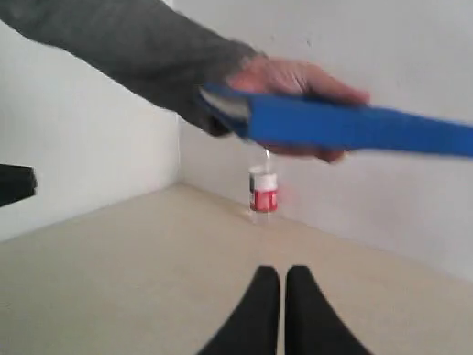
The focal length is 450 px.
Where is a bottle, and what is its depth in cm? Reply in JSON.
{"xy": [262, 170], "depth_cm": 99.2}
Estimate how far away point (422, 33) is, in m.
0.737
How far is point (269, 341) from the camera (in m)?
0.081
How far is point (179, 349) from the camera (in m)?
0.638
